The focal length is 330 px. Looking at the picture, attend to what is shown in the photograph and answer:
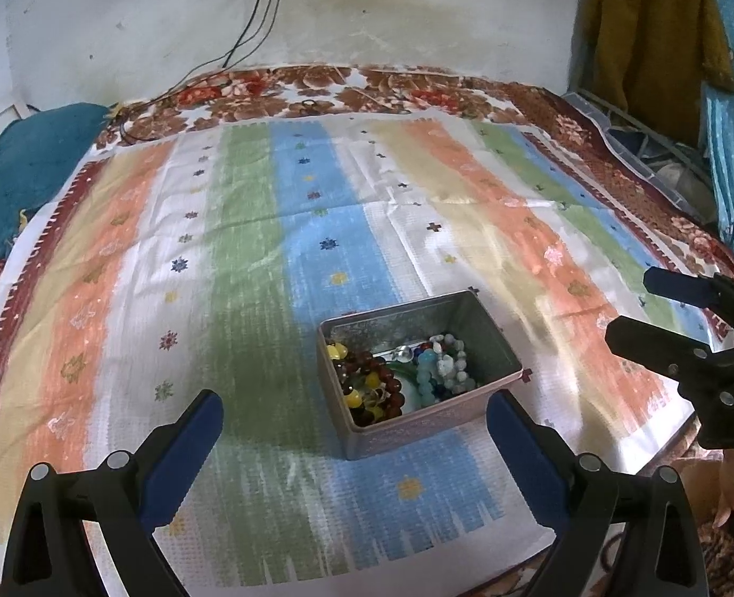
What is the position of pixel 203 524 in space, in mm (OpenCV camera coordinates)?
(-118, 165, 174)

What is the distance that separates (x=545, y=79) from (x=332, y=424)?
1.460 metres

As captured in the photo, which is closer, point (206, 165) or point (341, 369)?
point (341, 369)

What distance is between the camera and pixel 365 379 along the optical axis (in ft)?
0.912

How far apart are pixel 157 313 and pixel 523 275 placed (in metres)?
0.449

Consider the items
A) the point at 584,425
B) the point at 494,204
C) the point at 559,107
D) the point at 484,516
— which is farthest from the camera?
the point at 559,107

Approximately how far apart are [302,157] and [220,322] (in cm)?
37.5

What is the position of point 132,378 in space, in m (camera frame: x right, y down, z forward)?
(-0.222, 0.076, 0.246)

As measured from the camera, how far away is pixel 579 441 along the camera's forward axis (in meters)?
0.242

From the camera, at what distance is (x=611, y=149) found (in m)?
0.878

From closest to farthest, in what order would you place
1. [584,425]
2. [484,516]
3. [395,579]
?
[395,579], [484,516], [584,425]

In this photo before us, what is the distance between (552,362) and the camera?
0.992ft

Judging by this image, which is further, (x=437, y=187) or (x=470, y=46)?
(x=470, y=46)

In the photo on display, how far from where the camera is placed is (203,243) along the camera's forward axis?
15.08 inches

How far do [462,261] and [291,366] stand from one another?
0.247 metres

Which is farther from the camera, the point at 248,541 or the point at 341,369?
the point at 341,369

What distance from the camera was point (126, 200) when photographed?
436 mm

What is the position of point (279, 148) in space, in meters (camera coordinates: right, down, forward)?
(-0.166, -0.290, 0.567)

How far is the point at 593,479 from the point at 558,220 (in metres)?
0.571

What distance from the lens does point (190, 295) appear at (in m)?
0.323

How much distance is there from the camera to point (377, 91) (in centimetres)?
80.6

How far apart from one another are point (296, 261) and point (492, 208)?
1.066 ft

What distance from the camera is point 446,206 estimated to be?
1.555ft
